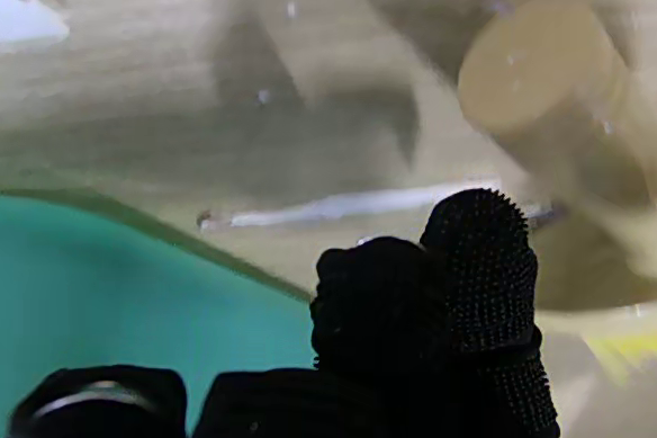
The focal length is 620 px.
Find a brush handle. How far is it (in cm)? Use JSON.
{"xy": [549, 96], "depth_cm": 7.9}
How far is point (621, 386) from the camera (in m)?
0.291
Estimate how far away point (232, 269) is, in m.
0.172
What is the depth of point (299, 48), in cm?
10.1
